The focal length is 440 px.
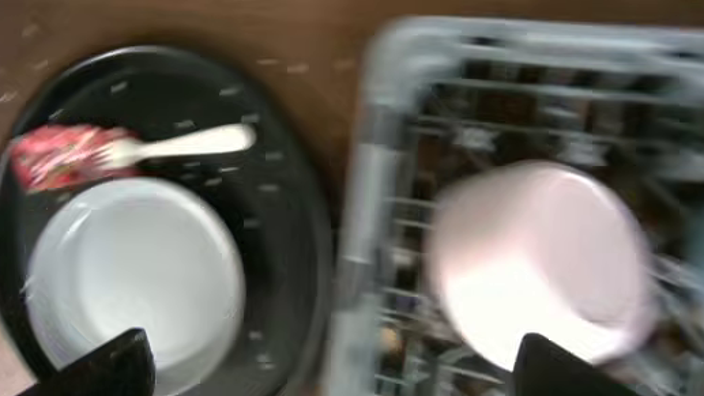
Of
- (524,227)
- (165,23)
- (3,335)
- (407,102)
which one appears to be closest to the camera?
(524,227)

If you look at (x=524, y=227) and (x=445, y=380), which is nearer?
(x=524, y=227)

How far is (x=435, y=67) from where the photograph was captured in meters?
0.289

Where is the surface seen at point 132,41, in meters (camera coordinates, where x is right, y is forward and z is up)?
(-0.200, 0.390, 0.143)

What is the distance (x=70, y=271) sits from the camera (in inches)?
15.93

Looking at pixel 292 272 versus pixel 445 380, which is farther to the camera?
pixel 292 272

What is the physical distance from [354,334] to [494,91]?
0.189 meters

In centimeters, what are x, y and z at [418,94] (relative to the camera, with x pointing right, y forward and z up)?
(4.7, 31.9, 7.4)

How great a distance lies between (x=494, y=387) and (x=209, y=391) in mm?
238

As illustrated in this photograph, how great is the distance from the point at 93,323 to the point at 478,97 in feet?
1.306

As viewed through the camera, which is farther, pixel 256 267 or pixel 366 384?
pixel 256 267

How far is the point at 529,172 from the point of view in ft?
0.758

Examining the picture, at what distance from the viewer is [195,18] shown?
0.374 meters

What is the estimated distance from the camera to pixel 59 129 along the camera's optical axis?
39.6 centimetres

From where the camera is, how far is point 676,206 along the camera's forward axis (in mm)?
284

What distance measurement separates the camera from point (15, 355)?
1.444 ft

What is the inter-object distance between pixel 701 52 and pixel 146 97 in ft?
1.272

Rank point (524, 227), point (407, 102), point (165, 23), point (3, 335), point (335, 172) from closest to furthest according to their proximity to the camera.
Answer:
point (524, 227) → point (407, 102) → point (335, 172) → point (165, 23) → point (3, 335)

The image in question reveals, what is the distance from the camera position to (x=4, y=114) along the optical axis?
42.9 cm

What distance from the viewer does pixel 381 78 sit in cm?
24.2

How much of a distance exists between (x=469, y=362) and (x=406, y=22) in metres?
0.233

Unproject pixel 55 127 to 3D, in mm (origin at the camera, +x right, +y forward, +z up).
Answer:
(-282, 401, 67)

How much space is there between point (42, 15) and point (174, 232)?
261mm
